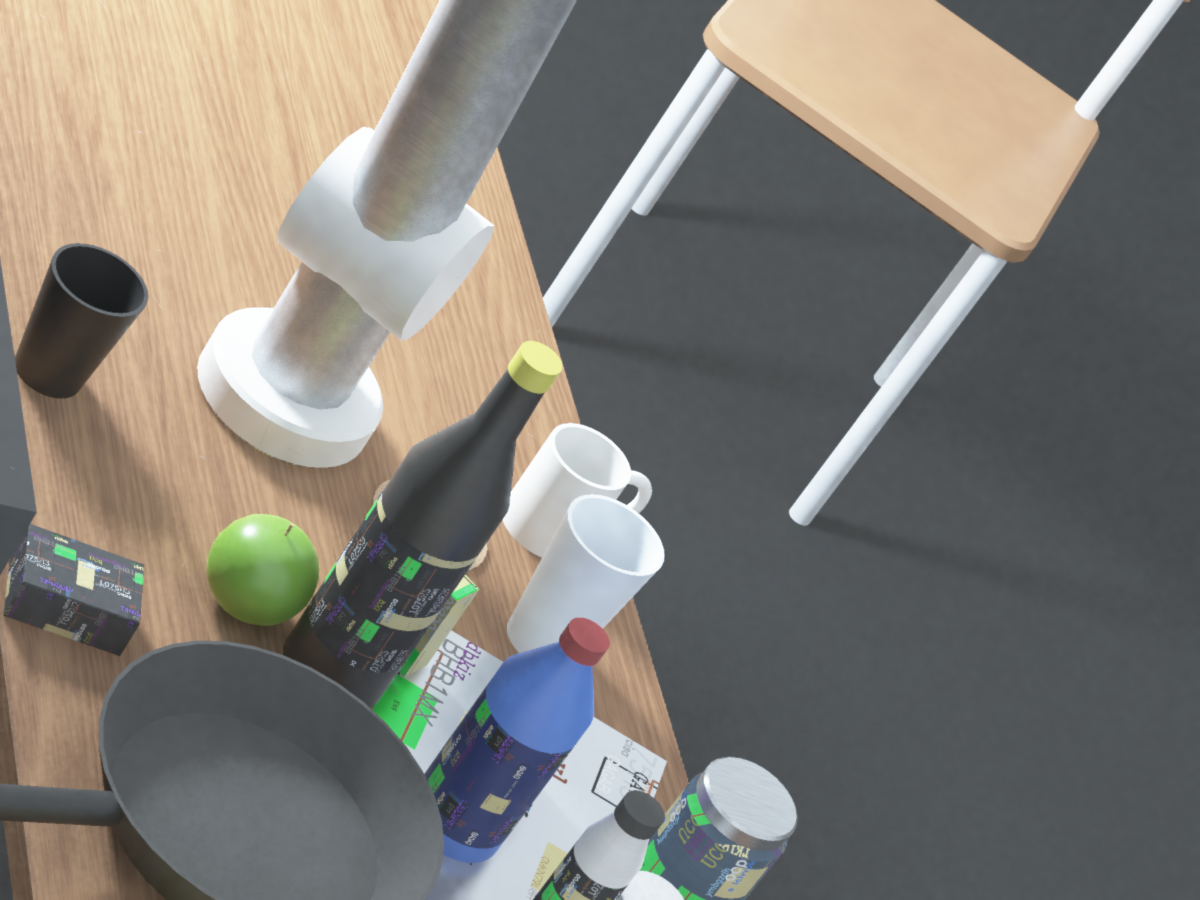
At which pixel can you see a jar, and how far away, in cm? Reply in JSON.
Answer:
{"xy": [722, 832], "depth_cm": 234.6}

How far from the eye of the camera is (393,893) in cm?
225.6

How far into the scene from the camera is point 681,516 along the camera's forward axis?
13.287 feet

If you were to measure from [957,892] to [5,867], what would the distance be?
1.133 m

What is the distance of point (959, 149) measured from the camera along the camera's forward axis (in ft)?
13.144

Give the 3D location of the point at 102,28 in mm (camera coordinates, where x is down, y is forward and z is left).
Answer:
(-338, 2843, 399)

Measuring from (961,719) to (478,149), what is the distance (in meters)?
1.793

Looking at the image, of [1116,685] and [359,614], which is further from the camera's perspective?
[1116,685]

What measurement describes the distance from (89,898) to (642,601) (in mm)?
1785

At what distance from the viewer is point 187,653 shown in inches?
90.16

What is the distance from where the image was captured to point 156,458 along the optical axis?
2485 millimetres

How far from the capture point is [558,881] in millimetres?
2285

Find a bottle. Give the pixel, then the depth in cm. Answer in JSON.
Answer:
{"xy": [607, 852], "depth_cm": 225.7}

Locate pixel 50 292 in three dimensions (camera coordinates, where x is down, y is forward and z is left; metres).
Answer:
(-0.108, 2.427, 0.376)

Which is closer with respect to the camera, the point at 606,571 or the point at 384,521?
the point at 384,521

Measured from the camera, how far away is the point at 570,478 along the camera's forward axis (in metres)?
2.586

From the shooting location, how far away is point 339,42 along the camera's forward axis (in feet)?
9.876

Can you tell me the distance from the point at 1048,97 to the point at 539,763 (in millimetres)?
2110

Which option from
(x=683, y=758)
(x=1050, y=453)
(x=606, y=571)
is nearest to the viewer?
(x=606, y=571)
